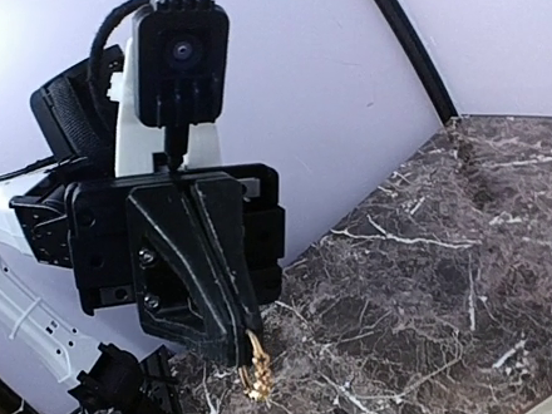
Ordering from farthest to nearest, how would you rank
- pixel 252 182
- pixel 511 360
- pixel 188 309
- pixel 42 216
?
pixel 511 360 → pixel 42 216 → pixel 252 182 → pixel 188 309

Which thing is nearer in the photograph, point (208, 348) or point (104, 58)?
point (208, 348)

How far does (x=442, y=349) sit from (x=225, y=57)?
365mm

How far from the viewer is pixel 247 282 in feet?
0.44

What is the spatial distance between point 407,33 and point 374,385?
25.75 inches

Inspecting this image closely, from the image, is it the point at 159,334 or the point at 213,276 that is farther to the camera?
the point at 159,334

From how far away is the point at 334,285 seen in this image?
1.959ft

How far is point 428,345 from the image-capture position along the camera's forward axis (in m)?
0.41

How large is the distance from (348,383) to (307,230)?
376 millimetres

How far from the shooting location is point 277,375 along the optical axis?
50.2 centimetres

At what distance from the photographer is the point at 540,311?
14.03 inches

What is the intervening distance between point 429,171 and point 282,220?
55.3 cm

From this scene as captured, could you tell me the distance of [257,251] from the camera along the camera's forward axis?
0.677 feet

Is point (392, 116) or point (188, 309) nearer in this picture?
point (188, 309)

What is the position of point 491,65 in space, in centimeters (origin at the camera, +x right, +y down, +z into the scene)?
(38.4, -24.4, 66.9)

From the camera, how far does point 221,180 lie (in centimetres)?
17.7

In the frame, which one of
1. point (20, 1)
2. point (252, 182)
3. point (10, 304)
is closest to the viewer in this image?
point (252, 182)

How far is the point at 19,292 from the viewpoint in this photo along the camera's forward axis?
418 millimetres

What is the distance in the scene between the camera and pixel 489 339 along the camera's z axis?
37.1 centimetres

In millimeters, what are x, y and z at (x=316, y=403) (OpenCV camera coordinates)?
(48, 210, 430)

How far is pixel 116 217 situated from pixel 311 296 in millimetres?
467

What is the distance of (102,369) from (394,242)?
42.1cm

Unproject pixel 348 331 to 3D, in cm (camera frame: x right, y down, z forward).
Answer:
(8.9, 14.9, 50.2)
